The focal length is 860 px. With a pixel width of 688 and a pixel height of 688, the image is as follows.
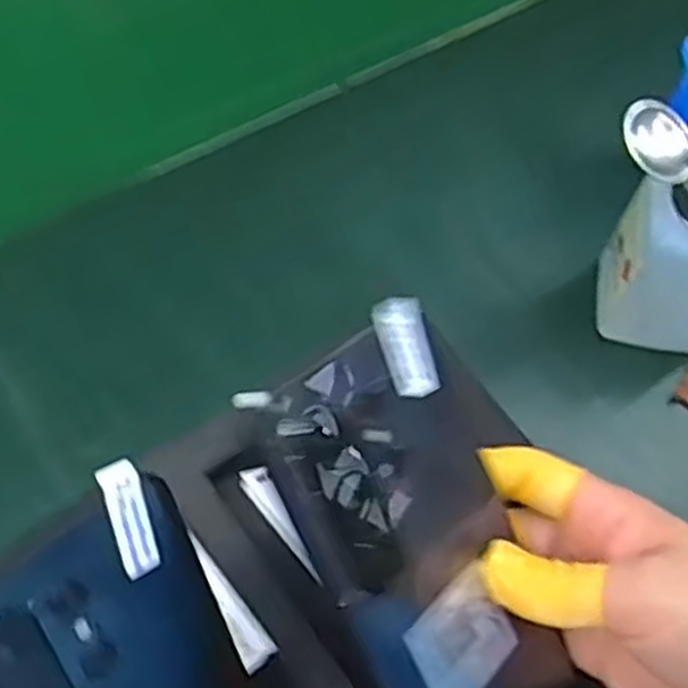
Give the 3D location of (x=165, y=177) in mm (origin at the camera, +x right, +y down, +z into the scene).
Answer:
(-93, -85, 462)

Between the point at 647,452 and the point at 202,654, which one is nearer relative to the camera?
the point at 202,654

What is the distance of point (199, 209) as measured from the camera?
453 mm

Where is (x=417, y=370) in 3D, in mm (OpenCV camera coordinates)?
(23, 9, 264)

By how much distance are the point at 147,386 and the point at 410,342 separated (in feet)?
0.622

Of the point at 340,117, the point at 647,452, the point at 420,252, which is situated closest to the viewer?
the point at 647,452

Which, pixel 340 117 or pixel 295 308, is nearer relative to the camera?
pixel 295 308

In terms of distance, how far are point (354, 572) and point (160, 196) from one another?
277 mm

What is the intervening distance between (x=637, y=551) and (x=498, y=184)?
0.252 m

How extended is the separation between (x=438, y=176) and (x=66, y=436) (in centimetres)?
23.2

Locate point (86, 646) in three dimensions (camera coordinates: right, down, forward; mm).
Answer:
(-66, 78, 217)

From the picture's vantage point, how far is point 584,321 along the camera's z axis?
1.390 ft

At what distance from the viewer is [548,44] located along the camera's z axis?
1.804 ft

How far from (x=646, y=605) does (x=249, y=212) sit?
28.5 centimetres

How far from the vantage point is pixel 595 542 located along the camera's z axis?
11.18 inches

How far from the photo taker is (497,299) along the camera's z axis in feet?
1.419

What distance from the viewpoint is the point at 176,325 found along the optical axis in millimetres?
430

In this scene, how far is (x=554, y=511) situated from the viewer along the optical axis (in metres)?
0.293

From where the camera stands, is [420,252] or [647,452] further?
[420,252]

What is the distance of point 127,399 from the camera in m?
0.409

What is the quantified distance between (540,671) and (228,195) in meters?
0.279

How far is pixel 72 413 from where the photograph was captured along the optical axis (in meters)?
0.401

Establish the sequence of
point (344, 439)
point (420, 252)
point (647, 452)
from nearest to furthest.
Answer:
point (344, 439) → point (647, 452) → point (420, 252)
